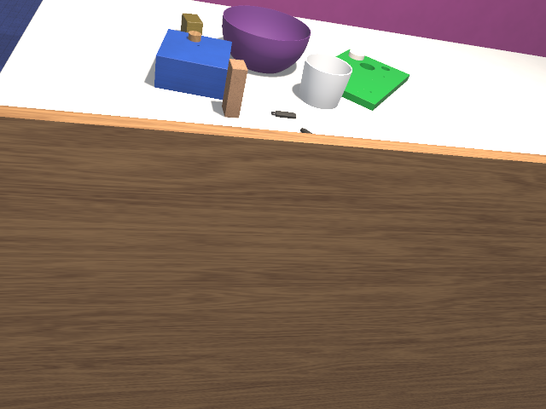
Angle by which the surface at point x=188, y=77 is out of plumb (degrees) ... 0
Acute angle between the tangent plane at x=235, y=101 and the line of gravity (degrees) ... 0
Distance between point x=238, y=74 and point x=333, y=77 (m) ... 0.179
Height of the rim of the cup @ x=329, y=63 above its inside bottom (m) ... 0.064
